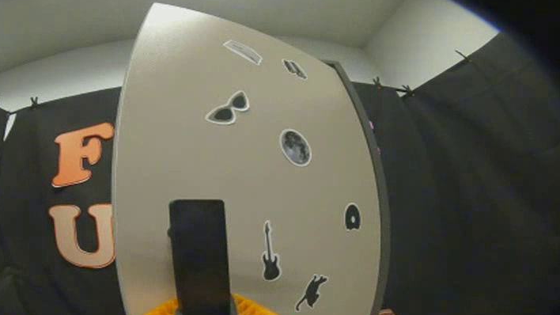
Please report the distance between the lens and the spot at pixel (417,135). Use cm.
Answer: 114.8 cm.
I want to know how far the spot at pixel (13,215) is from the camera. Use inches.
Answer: 22.2 in.
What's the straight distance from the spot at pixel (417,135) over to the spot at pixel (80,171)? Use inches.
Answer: 59.3 in.
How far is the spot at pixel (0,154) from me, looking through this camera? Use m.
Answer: 0.597 m.
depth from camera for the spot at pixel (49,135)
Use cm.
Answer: 73.1 cm.
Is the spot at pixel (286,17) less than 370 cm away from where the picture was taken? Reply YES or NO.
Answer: YES.
